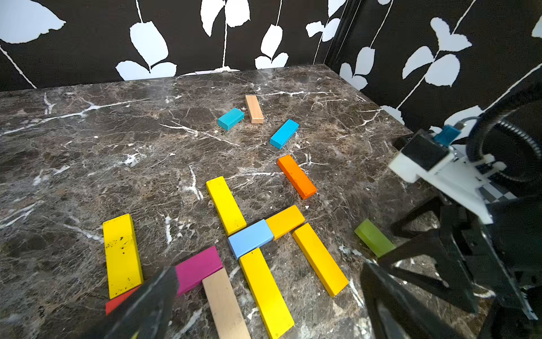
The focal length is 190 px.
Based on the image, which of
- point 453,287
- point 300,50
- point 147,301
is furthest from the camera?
point 300,50

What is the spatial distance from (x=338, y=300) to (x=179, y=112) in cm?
43.8

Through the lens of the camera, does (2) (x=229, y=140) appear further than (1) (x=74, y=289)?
Yes

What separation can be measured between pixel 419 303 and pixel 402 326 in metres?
0.010

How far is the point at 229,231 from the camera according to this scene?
27.0 cm

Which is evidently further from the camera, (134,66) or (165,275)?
(134,66)

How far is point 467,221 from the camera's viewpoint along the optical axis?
17.3cm

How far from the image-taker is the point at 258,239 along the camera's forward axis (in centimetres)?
27.1

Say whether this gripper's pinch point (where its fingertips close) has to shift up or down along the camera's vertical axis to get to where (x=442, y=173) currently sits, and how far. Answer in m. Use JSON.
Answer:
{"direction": "up", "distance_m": 0.042}

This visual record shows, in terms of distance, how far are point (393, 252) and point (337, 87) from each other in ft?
1.882

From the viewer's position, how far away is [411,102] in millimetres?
620

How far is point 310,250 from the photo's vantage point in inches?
10.88

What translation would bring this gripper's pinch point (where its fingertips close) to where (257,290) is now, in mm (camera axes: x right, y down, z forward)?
(-10, 94, 137)

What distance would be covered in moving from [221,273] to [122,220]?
0.147m

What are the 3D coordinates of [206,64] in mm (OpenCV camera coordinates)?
(-179, -281, 572)

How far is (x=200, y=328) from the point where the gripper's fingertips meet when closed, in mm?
183

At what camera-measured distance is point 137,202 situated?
0.284 m

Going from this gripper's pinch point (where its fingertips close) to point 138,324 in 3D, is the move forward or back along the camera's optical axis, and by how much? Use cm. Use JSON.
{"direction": "back", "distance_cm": 2.7}

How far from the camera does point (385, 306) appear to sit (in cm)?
7.8

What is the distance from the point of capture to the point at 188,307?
221 mm

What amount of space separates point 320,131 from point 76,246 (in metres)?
0.483

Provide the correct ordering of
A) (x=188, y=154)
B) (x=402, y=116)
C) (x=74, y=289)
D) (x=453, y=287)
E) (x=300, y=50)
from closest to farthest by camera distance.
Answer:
(x=453, y=287) < (x=74, y=289) < (x=188, y=154) < (x=402, y=116) < (x=300, y=50)

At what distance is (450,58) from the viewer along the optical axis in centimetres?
51.7

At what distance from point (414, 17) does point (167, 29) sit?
0.689m

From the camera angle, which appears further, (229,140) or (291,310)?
(229,140)

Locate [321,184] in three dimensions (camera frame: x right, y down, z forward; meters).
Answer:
(0.109, 0.037, 0.376)

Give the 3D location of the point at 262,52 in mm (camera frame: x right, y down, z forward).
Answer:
(-12, -351, 641)
